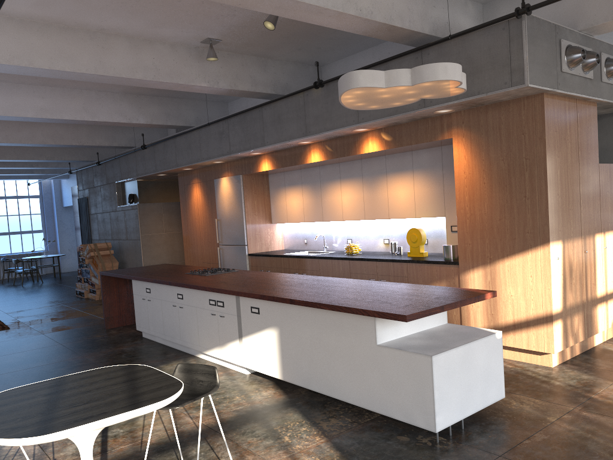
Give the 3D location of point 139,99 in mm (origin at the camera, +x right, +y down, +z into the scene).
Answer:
(-3356, -2515, 9362)

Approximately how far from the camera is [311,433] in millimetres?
4138

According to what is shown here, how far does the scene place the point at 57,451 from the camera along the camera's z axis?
13.5 ft

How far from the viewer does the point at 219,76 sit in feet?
23.5

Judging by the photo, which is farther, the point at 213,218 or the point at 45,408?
the point at 213,218

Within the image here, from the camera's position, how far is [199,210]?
10658 mm

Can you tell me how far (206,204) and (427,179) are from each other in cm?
505

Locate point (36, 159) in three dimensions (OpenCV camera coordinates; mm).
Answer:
(-7406, -2076, 13430)

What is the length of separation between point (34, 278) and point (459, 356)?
1843cm

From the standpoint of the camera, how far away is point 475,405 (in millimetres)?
4059

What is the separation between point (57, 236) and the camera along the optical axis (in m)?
20.3

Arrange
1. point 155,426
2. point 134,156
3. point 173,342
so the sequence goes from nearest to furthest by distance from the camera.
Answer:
1. point 155,426
2. point 173,342
3. point 134,156

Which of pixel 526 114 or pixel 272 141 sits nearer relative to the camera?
pixel 526 114

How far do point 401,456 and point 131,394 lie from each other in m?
2.02

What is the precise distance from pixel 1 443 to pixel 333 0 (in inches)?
161

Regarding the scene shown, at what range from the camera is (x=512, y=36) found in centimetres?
477

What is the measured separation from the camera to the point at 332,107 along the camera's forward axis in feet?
21.9

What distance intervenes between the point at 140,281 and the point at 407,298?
15.7ft

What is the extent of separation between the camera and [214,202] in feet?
33.3

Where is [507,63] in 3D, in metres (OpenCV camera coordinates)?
(1.63, -1.62, 4.82)

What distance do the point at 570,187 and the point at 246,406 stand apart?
3.89 meters

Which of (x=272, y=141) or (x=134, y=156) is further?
(x=134, y=156)

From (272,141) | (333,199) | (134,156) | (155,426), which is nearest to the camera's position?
(155,426)
